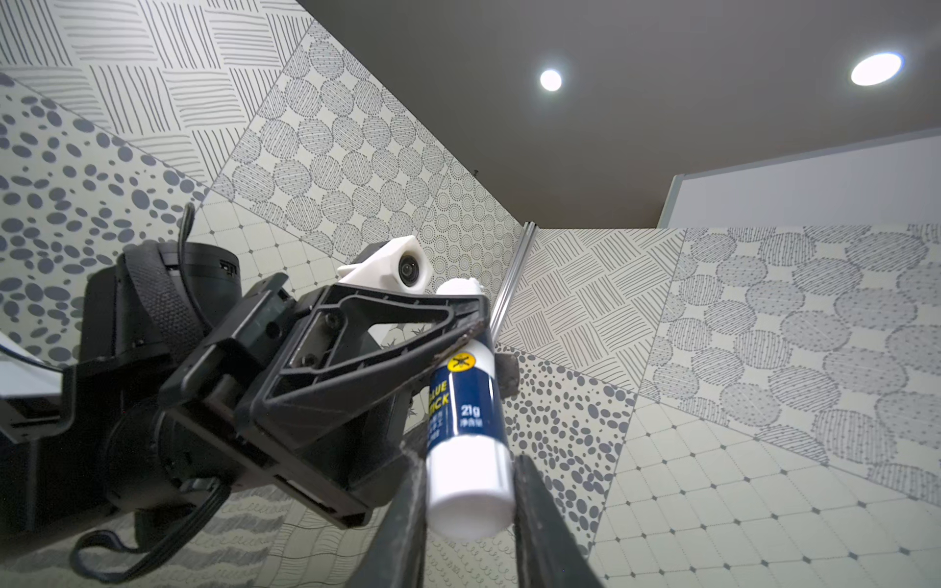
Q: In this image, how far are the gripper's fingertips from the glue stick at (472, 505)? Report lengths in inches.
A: The fingertips are 0.6in from the glue stick.
